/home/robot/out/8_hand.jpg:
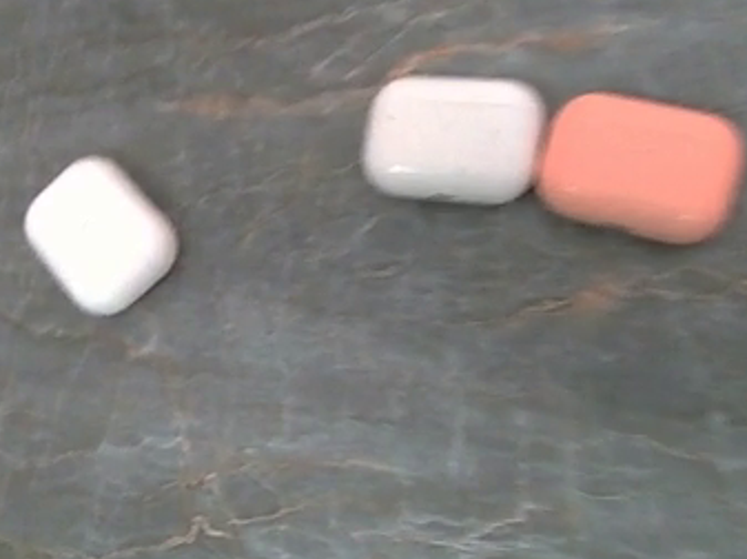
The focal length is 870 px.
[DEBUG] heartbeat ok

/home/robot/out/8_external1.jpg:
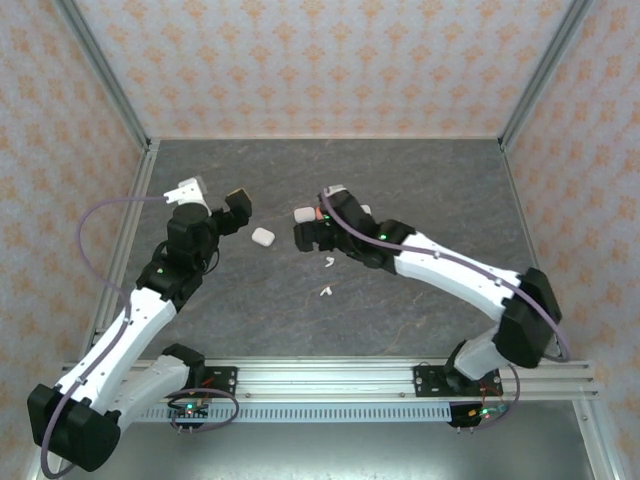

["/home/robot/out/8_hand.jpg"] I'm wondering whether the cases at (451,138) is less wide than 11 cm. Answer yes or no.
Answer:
yes
